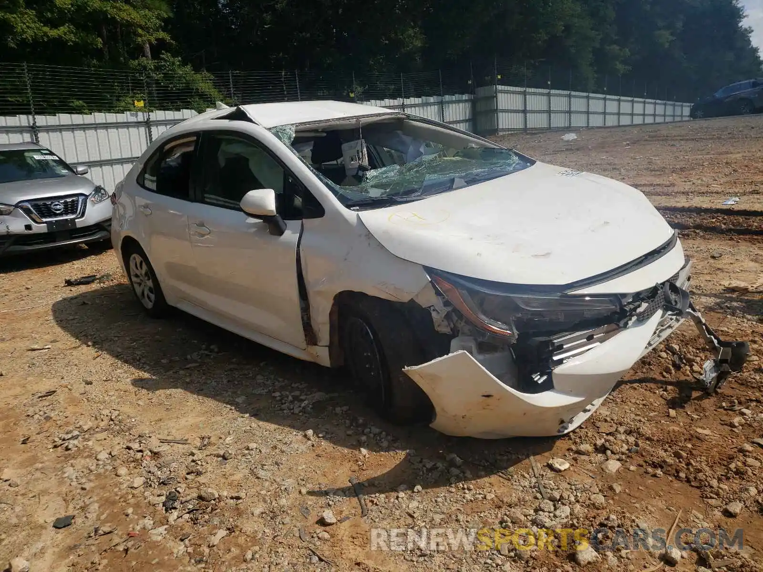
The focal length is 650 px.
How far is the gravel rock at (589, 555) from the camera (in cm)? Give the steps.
Edge pixels: (574, 557), (599, 557)
Actual size ≈ 9.6 cm
Size in pixels = 599 - 574 = 25 px
Distance = focal length · actual size / size in pixels = 650 · 9.6 / 25 = 249.6 cm
